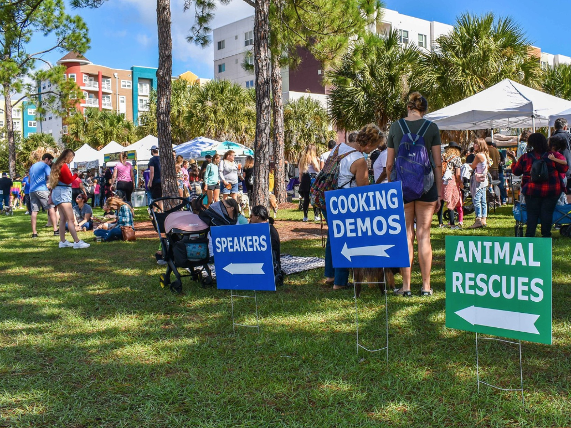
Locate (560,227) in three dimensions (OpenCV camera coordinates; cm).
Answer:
(452, 23, 850)

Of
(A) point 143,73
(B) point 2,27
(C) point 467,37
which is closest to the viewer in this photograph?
(B) point 2,27

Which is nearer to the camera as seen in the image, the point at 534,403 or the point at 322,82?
the point at 534,403

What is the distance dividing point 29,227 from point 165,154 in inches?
224

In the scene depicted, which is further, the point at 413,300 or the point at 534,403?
the point at 413,300

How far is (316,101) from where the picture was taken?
3685 cm

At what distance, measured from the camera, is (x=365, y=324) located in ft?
14.2

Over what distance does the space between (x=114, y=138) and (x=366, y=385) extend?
1828 inches

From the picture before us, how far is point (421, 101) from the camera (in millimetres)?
4862

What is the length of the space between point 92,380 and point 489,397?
248 cm

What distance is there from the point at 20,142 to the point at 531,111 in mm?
55611

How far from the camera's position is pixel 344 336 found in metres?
4.07

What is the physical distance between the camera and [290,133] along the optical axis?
35699 mm

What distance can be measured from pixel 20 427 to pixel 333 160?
12.6 feet

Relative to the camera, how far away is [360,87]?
2310cm

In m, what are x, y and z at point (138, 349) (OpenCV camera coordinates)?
(-1.11, 1.03, 4.03)

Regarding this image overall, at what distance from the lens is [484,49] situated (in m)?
19.2

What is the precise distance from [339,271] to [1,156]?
5935 cm

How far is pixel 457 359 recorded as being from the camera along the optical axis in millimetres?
3481

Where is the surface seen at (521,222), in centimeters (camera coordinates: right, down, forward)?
(354, 13, 777)

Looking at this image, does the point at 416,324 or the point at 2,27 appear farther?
the point at 2,27

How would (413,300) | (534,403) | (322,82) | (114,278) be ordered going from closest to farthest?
1. (534,403)
2. (413,300)
3. (114,278)
4. (322,82)

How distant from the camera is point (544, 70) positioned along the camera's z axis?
20.8m
